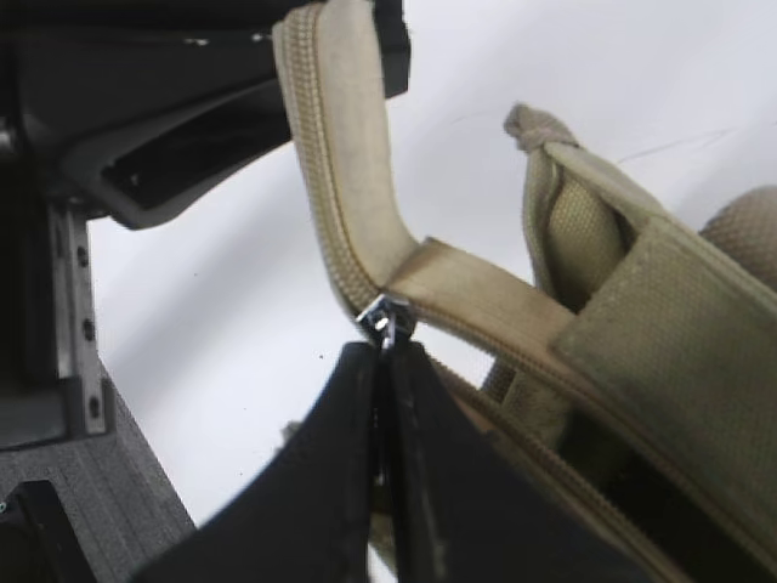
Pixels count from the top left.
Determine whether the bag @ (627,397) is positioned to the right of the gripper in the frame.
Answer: yes
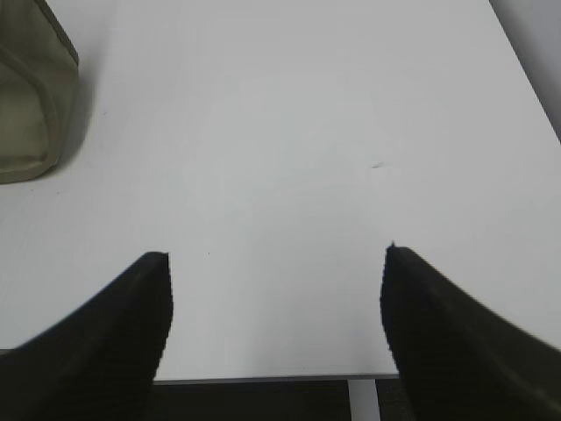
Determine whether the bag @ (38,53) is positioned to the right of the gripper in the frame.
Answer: no
